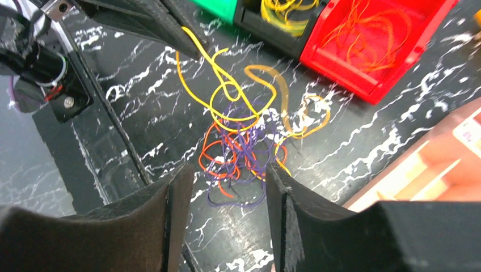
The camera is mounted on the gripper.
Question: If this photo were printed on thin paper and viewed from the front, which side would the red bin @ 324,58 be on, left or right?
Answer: right

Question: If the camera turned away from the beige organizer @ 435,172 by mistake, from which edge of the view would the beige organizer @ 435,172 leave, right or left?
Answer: right

